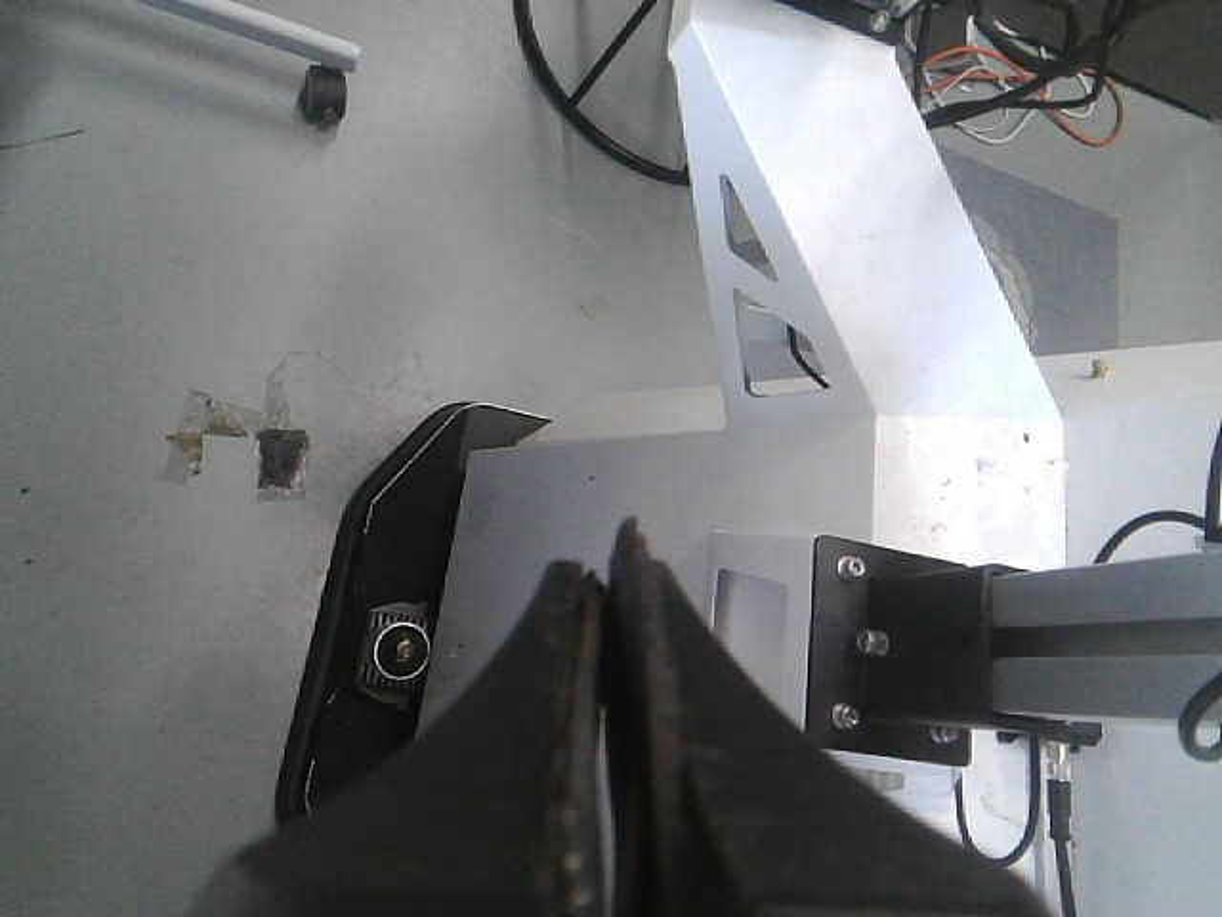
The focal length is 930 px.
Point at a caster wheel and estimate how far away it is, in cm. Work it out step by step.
Position in the image: (325, 90)
Opposite edges: (319, 125), (325, 68)
Apparent size = √((325 - 319)² + (125 - 68)²) = 57 px
True size ≈ 6.3 cm
Depth = focal length · true size / apparent size = 930 · 6.3 / 57 = 102.8 cm
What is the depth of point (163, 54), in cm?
104.2
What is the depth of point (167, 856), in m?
0.868
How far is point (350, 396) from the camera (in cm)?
103.4
